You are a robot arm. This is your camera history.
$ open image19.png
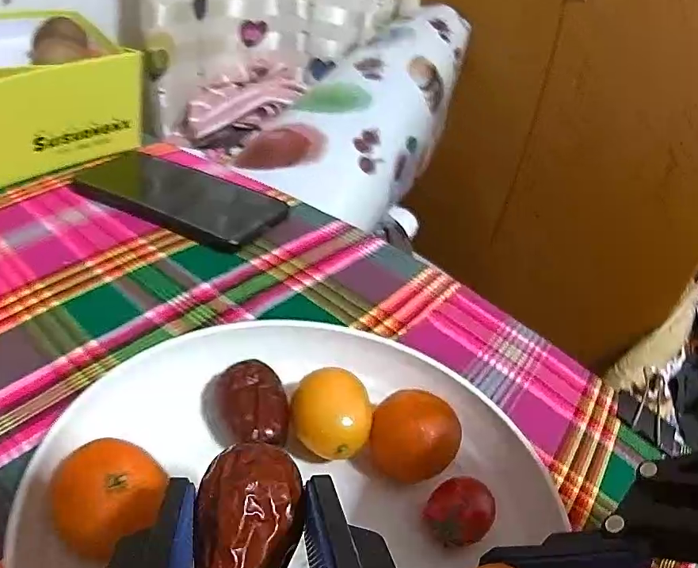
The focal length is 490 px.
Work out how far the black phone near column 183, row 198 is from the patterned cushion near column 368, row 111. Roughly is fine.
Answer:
Going straight from the black phone near column 183, row 198 to the patterned cushion near column 368, row 111 covers 0.31 metres.
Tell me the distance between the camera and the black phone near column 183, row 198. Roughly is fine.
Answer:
The distance from the camera to the black phone near column 183, row 198 is 0.32 metres.
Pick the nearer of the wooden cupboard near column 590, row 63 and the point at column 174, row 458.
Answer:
In the comparison between the wooden cupboard near column 590, row 63 and the point at column 174, row 458, the closer to the camera is the point at column 174, row 458.
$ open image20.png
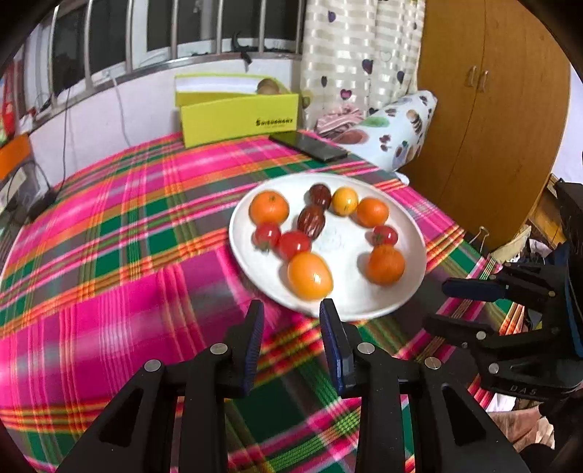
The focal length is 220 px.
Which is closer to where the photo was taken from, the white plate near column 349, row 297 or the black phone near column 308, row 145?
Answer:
Between the white plate near column 349, row 297 and the black phone near column 308, row 145, the one closer to the camera is the white plate.
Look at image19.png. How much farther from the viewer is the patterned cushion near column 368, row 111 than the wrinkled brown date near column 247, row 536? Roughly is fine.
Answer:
Seen from the camera, the patterned cushion near column 368, row 111 lies further off than the wrinkled brown date near column 247, row 536 by about 0.46 metres.
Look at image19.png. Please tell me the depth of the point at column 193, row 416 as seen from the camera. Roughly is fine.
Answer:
Looking through the camera, the point at column 193, row 416 is about 0.18 metres away.
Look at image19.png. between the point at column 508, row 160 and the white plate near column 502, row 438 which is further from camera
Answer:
Comparing how far the point at column 508, row 160 and the white plate near column 502, row 438 are from the camera, the farther is the point at column 508, row 160.
